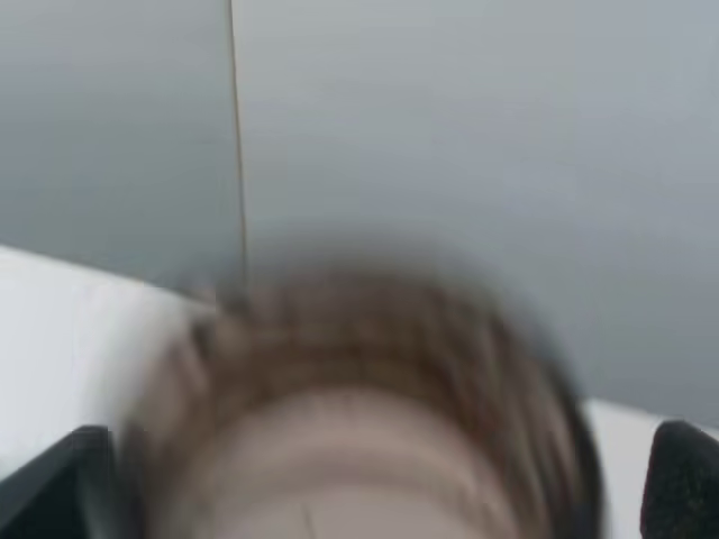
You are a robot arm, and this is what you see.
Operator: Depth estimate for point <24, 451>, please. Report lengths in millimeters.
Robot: It's about 307 millimeters away.
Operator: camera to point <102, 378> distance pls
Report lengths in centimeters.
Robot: Somewhere near 34.4 centimeters.
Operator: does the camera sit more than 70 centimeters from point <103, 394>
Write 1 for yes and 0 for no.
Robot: 0
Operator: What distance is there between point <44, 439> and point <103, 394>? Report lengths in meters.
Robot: roughly 0.034 meters
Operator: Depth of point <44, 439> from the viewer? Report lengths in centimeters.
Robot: It's about 31.3 centimeters away.
